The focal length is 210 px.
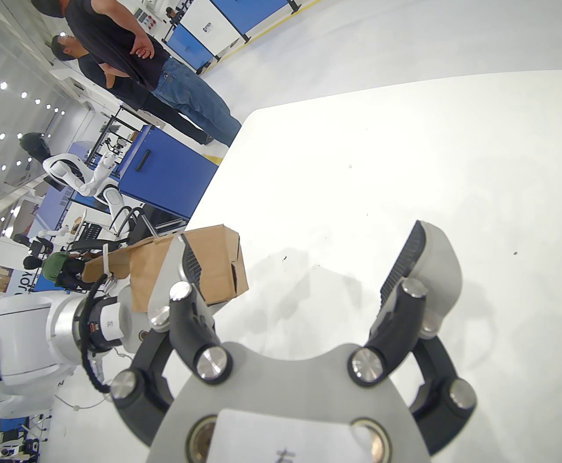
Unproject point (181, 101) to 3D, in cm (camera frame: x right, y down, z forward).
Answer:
(-74.8, -86.2, 146.2)

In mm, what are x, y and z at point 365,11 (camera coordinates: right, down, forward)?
(734, -1969, 1863)

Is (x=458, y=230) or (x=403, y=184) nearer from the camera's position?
(x=458, y=230)

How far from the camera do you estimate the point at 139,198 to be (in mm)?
1242

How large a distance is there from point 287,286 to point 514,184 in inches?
12.88

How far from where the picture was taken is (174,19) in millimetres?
3715

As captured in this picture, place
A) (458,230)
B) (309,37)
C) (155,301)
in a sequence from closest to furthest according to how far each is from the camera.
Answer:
(155,301) → (458,230) → (309,37)

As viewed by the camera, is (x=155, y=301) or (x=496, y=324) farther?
(x=496, y=324)

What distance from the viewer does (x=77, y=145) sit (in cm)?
400.7

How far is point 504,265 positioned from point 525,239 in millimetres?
34

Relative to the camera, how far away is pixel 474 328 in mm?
207

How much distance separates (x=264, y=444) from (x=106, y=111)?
6328mm

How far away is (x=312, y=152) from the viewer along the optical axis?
46.3 centimetres

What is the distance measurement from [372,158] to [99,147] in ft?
14.210

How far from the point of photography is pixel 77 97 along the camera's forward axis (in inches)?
168.63

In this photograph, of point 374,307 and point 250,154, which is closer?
point 374,307

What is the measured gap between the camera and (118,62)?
3.921 ft

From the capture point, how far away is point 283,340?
0.329m

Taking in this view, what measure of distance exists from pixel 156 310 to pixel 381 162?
367mm

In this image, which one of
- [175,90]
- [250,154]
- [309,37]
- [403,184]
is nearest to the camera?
[403,184]

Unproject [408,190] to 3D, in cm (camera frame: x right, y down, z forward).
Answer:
(17.7, -4.7, 30.4)

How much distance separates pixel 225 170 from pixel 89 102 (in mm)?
6184

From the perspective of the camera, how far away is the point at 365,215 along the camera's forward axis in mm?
331
